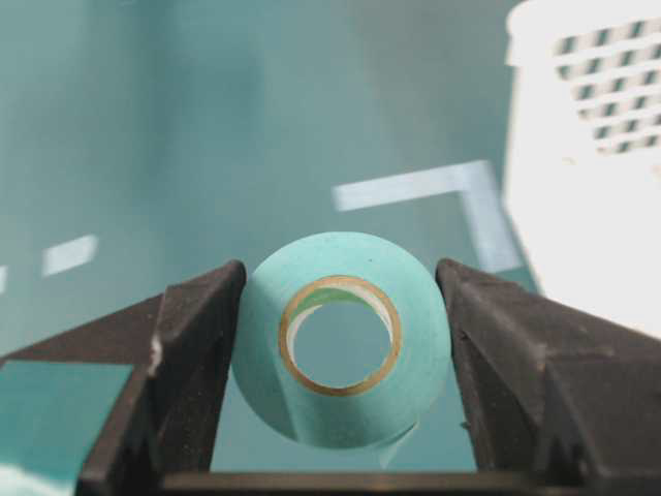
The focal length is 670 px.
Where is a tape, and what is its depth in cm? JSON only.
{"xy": [326, 268], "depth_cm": 16.4}
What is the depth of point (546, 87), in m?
0.264
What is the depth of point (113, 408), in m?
0.081
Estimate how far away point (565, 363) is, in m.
0.090
